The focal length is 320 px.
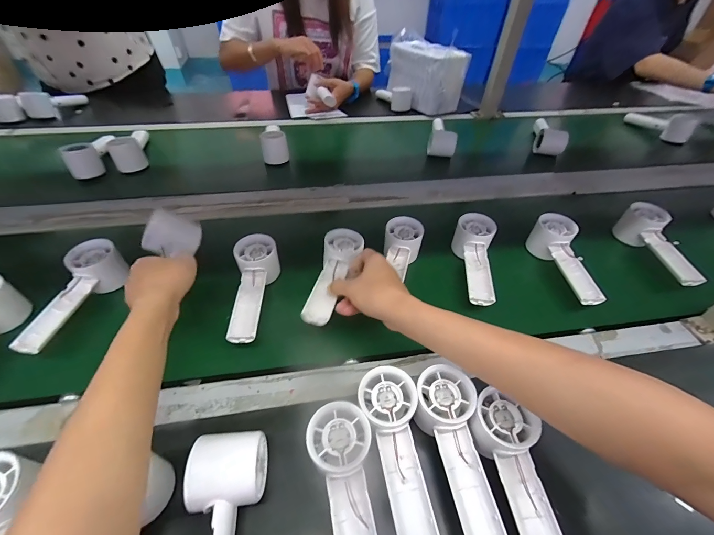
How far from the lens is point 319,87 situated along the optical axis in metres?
0.874

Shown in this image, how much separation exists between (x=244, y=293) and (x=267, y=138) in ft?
1.334

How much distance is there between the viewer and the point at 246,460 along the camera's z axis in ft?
0.894

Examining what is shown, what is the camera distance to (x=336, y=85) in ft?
2.886

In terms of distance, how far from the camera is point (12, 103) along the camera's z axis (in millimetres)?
815

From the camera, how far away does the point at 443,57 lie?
819 millimetres

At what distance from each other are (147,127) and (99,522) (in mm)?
856

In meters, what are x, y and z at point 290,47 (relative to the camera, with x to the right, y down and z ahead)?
(-0.186, -0.617, 0.888)

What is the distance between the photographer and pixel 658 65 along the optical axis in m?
1.016

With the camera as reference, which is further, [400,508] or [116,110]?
[116,110]

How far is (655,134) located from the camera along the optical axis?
0.864m

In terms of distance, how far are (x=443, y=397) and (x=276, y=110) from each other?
3.721 feet

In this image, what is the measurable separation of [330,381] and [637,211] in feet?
1.910

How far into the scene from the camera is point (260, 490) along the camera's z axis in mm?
277

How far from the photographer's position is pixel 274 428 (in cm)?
35.6

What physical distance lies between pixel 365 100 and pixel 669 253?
36.28 inches

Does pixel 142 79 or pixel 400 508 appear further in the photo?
pixel 142 79

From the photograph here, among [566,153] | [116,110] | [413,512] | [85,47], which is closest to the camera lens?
[413,512]

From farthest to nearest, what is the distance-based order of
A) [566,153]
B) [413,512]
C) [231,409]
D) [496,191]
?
[566,153]
[496,191]
[231,409]
[413,512]

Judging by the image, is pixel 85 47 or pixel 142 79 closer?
pixel 85 47

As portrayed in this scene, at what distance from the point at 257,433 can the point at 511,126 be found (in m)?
1.018

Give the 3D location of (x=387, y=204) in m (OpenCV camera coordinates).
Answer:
(0.060, -0.123, 0.615)

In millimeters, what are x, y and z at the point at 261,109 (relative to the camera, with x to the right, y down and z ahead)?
(-333, -552, 1102)
